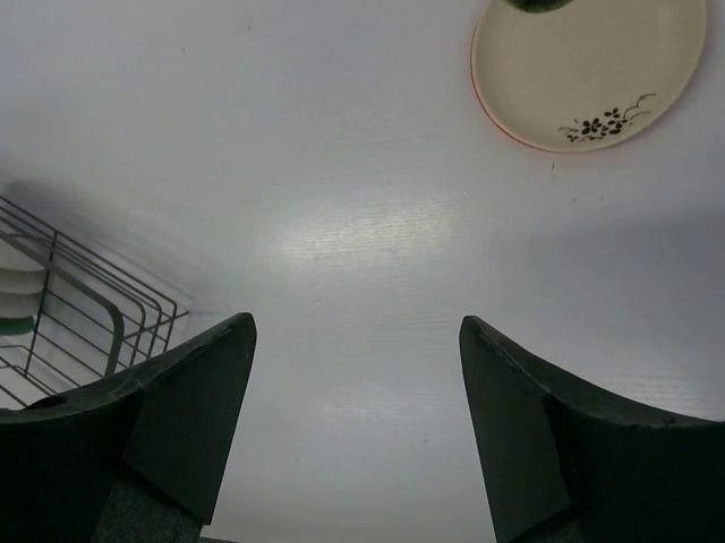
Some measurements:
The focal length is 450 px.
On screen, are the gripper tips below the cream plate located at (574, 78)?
yes
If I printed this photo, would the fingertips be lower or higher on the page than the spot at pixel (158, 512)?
higher
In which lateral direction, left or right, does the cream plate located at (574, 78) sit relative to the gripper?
right
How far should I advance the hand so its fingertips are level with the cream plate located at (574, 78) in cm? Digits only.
25.0
